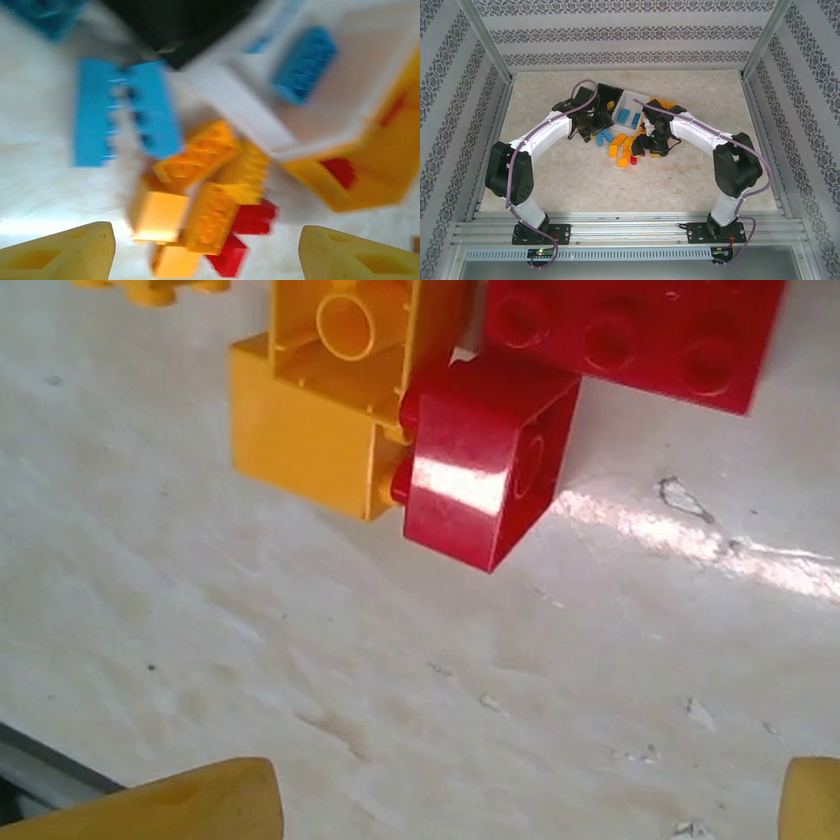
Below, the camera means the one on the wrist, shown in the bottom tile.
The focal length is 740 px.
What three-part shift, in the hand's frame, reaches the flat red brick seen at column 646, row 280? 1.8 centimetres right; 5.5 centimetres up; 5.1 centimetres forward.
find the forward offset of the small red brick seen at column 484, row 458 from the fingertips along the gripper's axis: 5.0 centimetres.
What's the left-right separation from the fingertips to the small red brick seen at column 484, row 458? 0.7 centimetres left.
